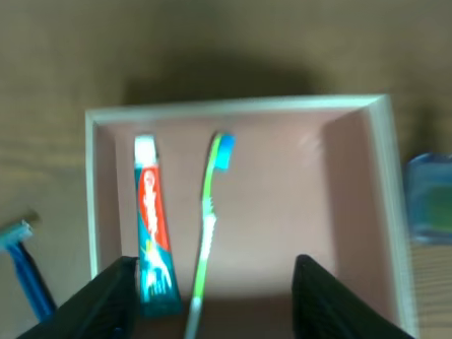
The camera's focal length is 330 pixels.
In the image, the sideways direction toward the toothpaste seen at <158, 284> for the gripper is left.
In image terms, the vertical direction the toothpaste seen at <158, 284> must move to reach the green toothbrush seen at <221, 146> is up.
